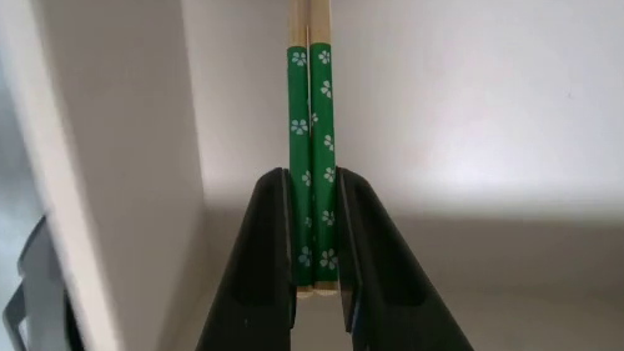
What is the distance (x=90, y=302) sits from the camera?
192 mm

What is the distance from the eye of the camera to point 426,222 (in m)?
0.31

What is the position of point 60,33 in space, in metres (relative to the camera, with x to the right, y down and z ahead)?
(-0.101, -0.057, 0.157)

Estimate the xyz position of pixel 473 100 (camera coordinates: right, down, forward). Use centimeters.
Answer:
(10.9, -5.0, 28.6)

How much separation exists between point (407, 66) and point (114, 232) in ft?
0.68

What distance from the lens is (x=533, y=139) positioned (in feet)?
0.96

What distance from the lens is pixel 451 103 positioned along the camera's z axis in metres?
0.29

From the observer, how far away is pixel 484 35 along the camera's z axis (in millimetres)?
272

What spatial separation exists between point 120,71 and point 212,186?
0.423 feet

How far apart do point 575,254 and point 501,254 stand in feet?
0.17

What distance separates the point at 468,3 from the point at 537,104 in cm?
8.3

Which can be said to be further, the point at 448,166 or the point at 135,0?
the point at 448,166

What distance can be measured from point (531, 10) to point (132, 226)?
0.891ft

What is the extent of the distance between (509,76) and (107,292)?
276mm

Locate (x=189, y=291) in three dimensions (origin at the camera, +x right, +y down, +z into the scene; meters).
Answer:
(-0.088, 0.083, 0.283)

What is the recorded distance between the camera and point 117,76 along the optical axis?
7.73 inches

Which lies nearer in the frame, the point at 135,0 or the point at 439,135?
the point at 135,0

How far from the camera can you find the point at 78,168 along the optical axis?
0.559ft

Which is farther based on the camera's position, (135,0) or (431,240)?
(431,240)

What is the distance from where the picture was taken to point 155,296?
236 mm

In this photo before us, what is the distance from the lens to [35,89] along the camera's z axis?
15.5 centimetres
